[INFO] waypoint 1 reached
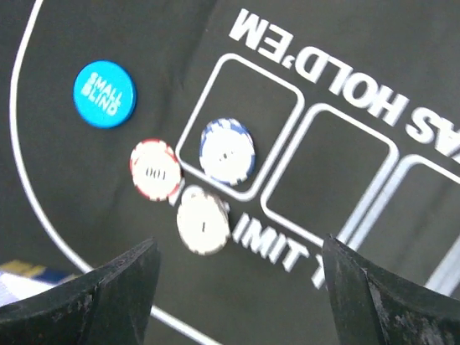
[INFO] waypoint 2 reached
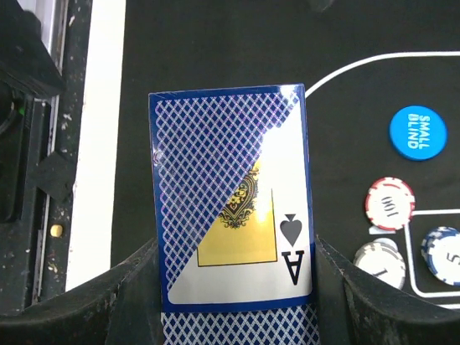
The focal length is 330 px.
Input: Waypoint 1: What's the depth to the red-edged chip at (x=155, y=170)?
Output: About 26.0 cm
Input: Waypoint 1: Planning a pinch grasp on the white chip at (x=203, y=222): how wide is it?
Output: About 4.1 cm
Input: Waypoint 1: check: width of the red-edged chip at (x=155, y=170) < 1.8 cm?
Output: No
